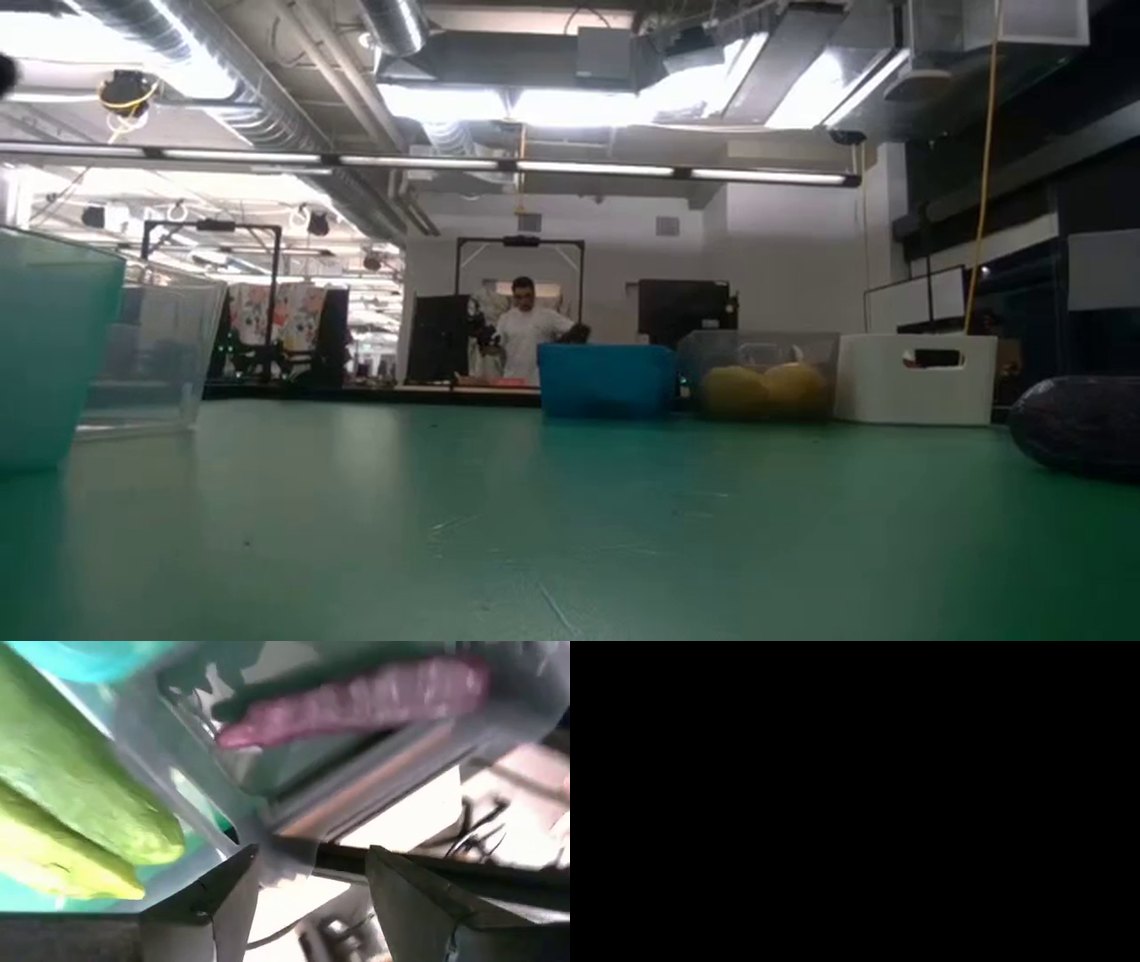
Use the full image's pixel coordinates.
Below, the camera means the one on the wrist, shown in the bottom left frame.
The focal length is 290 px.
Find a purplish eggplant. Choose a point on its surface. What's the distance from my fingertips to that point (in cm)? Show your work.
Where the fingertips would meet: at (314, 855), depth ~ 11.0 cm
Purplish eggplant: at (356, 698), depth ~ 16.5 cm
Ahead = object depth - fingertip depth = 16.5 - 11.0 = 5.5 cm
Right of the fingertips ~ 2.9 cm
Down from the fingertips ~ -8.0 cm
Distance = sqrt(ahead**2 + right**2 + down**2) = sqrt(5.5**2 + 2.9**2 + (-8.0)**2) = 10.1 cm
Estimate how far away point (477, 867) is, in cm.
14.1
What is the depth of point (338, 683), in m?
0.170
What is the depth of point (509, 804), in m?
2.177
